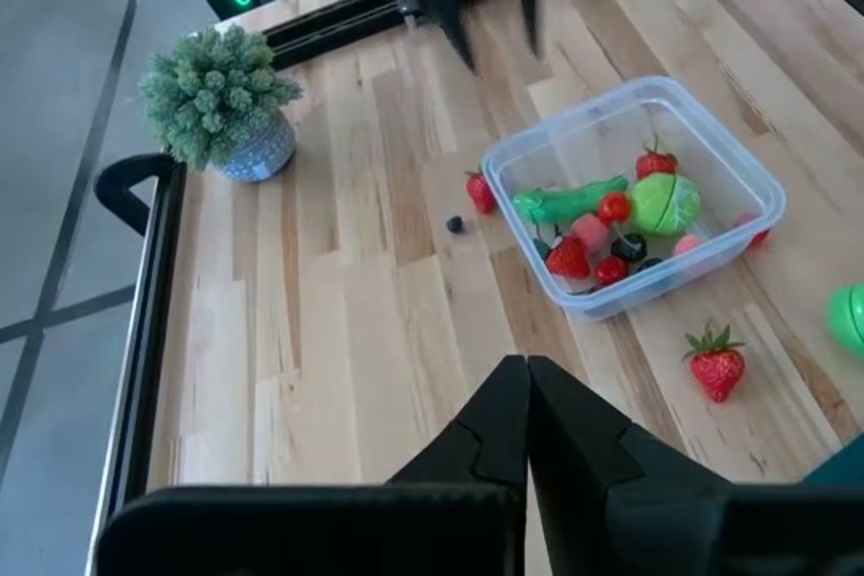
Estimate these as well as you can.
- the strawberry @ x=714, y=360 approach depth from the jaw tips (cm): 20
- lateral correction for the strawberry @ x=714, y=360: right
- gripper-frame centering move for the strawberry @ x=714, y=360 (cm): right 14 / down 10
